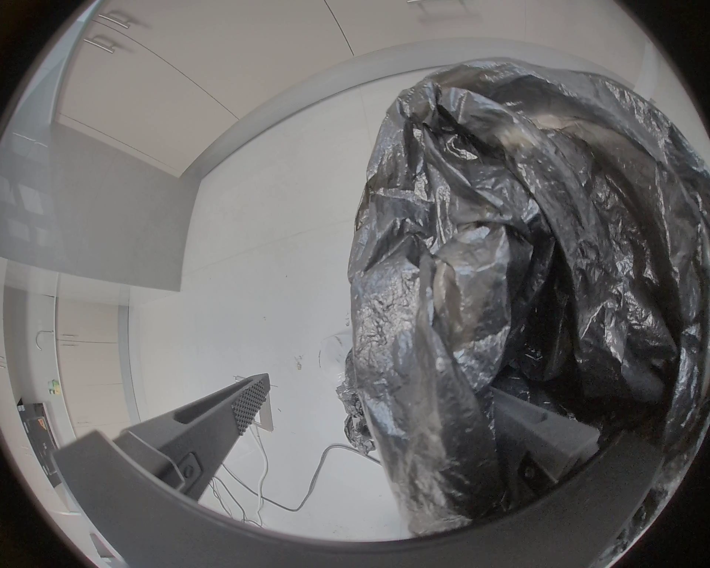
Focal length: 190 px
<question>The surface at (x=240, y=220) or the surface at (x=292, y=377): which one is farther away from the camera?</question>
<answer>surface at (x=240, y=220)</answer>
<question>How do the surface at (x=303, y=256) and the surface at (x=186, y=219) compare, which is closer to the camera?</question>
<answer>surface at (x=303, y=256)</answer>
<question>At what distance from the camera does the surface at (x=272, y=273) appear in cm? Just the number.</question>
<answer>39.7</answer>
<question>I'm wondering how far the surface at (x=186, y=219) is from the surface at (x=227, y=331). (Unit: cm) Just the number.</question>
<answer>56.9</answer>
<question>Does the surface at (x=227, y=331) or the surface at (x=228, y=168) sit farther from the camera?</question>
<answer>surface at (x=228, y=168)</answer>
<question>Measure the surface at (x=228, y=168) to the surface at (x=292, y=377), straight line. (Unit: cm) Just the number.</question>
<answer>74.3</answer>
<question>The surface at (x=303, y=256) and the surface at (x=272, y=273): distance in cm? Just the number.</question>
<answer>8.7</answer>
